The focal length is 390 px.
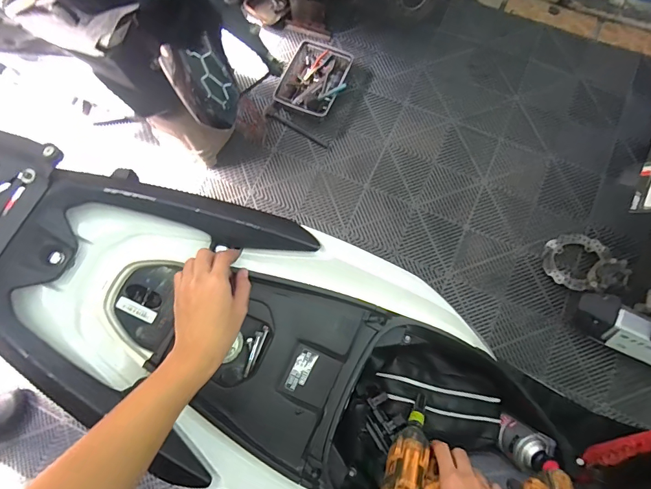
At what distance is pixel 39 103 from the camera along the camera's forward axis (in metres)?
1.556

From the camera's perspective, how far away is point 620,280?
4.053ft

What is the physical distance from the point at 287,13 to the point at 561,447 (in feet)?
5.799

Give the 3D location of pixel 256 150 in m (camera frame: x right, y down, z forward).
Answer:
(-0.269, -0.366, 1.515)

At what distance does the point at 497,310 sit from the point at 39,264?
1292 millimetres

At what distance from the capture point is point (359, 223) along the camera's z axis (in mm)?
1436

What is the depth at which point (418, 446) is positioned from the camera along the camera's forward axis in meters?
0.533

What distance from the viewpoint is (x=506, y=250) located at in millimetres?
1388

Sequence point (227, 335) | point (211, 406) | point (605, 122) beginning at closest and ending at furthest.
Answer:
point (227, 335)
point (211, 406)
point (605, 122)

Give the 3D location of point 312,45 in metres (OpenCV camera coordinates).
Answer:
(-0.052, -0.791, 1.546)

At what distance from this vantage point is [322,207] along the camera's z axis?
1.454 m

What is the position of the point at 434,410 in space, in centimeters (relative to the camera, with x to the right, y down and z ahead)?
(18.8, 28.7, 67.6)

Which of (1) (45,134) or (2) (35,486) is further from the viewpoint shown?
(1) (45,134)

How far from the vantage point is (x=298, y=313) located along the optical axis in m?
0.564

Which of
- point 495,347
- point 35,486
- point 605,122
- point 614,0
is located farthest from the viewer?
point 614,0

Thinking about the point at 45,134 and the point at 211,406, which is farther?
the point at 45,134

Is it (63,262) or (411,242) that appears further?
(411,242)

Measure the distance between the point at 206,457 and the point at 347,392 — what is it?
20.7cm

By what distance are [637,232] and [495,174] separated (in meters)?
0.487

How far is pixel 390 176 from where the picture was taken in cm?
148.0

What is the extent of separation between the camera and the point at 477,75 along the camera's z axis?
1.568 m

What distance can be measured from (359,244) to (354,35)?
91.6 centimetres

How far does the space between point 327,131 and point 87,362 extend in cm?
124.3
